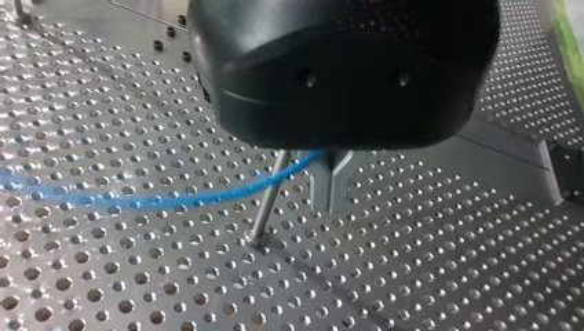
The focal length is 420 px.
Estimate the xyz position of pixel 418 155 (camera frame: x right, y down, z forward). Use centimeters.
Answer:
(12.6, -2.4, 43.4)

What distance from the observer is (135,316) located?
25.8 cm

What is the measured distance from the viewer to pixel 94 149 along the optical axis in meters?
0.330

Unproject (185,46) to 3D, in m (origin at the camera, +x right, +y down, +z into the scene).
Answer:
(-0.118, -0.140, 0.444)

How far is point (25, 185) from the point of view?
29.5cm

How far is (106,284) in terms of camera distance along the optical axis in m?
0.266

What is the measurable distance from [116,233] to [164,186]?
0.172 ft

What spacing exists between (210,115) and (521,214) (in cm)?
32.0

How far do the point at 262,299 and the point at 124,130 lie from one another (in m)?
0.183

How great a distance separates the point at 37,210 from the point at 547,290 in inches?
16.19

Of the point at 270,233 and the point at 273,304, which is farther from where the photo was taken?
the point at 270,233

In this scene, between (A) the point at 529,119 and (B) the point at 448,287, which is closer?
(B) the point at 448,287

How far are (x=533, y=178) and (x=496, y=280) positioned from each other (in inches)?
6.40

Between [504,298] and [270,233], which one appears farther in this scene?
[504,298]

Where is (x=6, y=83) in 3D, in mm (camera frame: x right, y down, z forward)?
(-241, -79, 347)

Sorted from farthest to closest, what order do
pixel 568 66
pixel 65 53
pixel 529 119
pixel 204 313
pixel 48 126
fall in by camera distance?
pixel 568 66 → pixel 529 119 → pixel 65 53 → pixel 48 126 → pixel 204 313

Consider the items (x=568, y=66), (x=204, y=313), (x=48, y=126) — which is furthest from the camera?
(x=568, y=66)

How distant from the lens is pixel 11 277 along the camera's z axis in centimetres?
25.4

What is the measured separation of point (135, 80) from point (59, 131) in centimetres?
8.8

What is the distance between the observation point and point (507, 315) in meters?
0.336

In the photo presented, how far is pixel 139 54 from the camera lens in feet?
1.364

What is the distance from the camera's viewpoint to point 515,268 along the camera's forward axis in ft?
1.222

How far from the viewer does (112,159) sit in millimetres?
328
